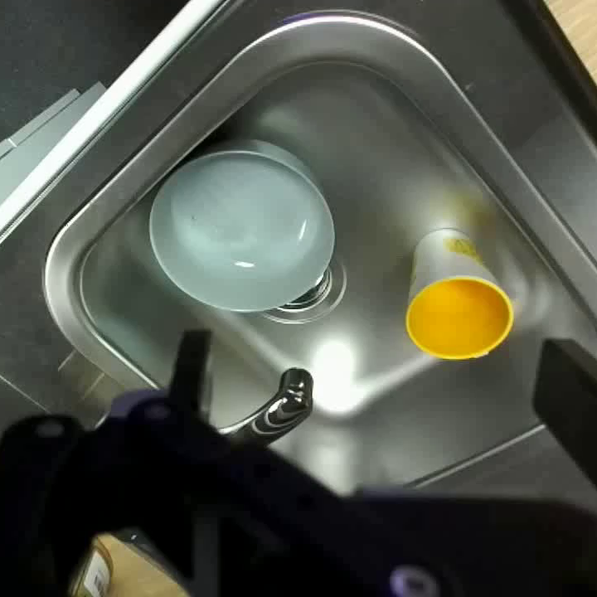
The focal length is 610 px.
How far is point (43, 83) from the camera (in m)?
1.342
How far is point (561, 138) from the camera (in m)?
0.423
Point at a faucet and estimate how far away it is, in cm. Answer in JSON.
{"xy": [285, 406], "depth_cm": 40.1}
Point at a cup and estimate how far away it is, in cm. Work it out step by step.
Location: (459, 317)
Edges: (414, 251), (485, 355)
Span in pixels = √((485 - 414)² + (355 - 251)²) = 126 px
True span ≈ 12.0 cm
Depth = focal length × true span / span in pixels = 610 × 12.0 / 126 = 58.1 cm
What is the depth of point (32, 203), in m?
0.492
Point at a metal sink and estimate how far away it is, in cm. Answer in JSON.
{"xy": [376, 149], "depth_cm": 57.7}
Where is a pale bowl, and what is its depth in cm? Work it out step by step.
Location: (240, 232)
Edges: (155, 198), (328, 265)
Span in pixels = √((328 - 155)² + (265 - 198)²) = 186 px
True span ≈ 18.2 cm
Depth = focal length × true span / span in pixels = 610 × 18.2 / 186 = 59.7 cm
